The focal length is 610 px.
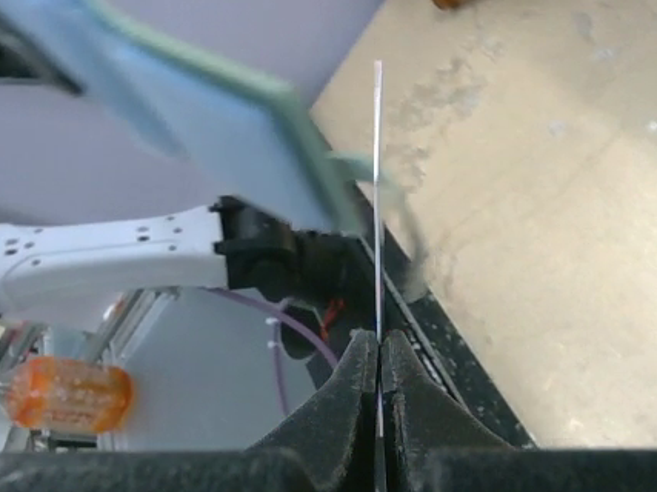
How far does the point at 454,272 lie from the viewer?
0.54m

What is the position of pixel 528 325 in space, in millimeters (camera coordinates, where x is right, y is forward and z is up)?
(160, 468, -63)

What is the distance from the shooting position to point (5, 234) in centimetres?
53.4

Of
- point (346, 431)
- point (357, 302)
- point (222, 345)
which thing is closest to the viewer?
point (346, 431)

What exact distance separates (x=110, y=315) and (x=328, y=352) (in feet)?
2.06

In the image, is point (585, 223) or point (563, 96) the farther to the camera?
point (563, 96)

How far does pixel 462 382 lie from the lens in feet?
1.67

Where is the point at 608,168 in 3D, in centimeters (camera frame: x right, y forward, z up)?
(21.7, 45.3, 6.1)

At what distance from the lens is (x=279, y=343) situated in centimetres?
69.4

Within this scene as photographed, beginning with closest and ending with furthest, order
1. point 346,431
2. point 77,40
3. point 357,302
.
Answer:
point 346,431 < point 77,40 < point 357,302

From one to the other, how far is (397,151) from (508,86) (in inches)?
5.55

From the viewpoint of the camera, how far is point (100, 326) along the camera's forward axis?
111.5 centimetres

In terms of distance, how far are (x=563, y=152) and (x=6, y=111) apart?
608mm

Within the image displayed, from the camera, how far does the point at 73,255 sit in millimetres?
526

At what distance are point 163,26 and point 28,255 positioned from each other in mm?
334

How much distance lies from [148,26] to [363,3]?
0.865 ft

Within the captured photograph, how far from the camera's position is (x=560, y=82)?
0.51 metres

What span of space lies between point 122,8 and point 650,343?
632 millimetres

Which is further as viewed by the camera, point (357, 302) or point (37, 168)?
point (37, 168)

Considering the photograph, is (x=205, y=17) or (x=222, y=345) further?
(x=222, y=345)

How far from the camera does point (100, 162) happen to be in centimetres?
79.8

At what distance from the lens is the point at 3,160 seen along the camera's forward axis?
75.5 centimetres

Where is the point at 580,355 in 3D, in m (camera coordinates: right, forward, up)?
(0.186, 0.427, -0.081)
